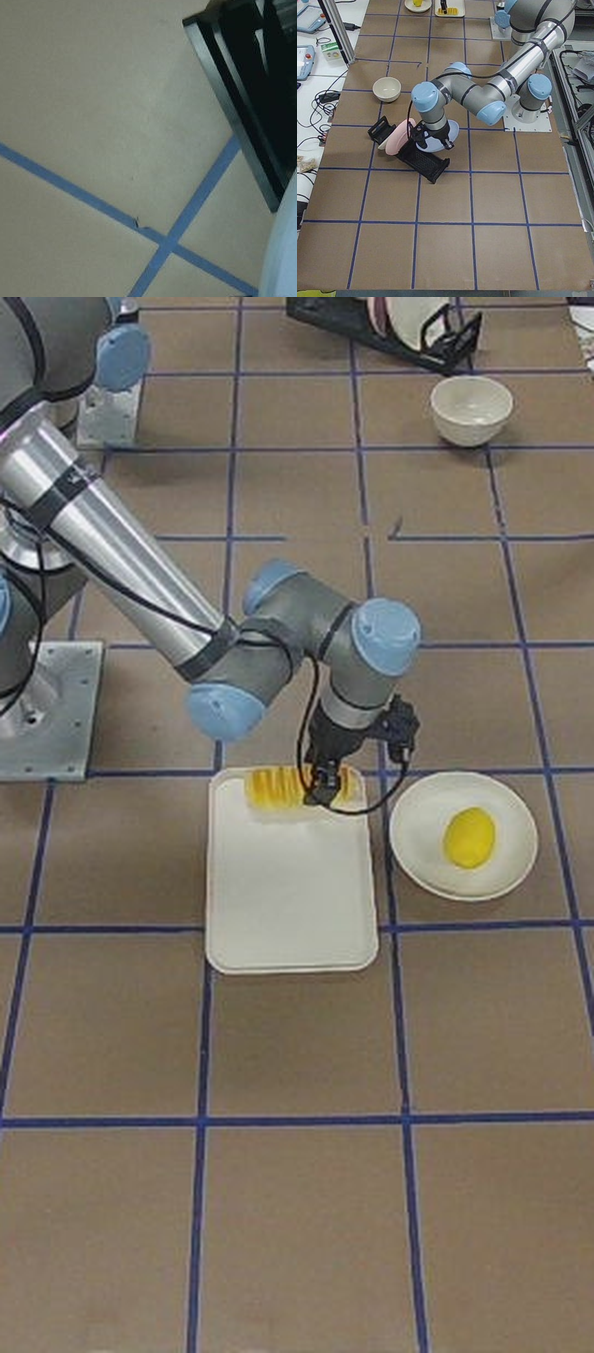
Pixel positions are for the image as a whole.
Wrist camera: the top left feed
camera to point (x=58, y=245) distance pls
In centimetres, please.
about 40.6 cm

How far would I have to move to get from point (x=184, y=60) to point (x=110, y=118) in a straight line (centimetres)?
about 6.8 cm

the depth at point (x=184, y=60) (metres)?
about 0.331 m

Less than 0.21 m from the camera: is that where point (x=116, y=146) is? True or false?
false

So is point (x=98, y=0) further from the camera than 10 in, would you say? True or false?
true

